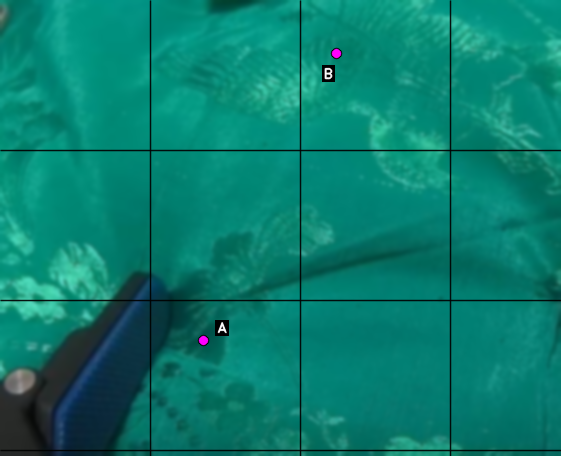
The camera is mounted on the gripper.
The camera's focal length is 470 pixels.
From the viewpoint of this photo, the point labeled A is 4 in away.
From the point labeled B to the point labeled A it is 4 in.
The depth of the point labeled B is 5 in.
